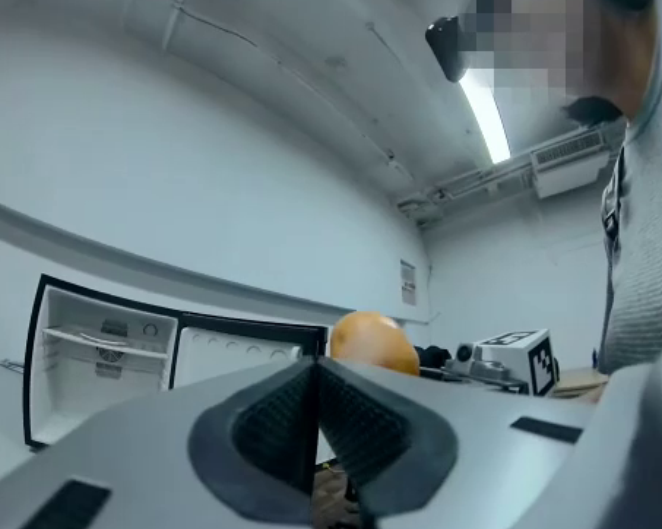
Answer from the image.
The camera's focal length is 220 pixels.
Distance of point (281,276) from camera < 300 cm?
yes
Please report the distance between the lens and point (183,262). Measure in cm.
Depth: 106 cm.
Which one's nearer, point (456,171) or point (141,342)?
It looks like point (141,342) is nearer.
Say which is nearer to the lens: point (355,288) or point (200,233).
point (200,233)
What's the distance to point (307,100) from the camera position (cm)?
It's 166 cm away.
